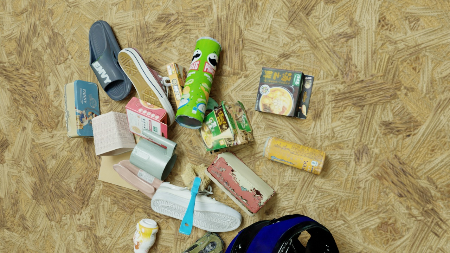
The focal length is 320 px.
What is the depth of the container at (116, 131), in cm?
93.2
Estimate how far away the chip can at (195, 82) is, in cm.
82.4
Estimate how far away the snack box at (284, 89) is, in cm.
81.4
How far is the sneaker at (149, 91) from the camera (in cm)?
90.1
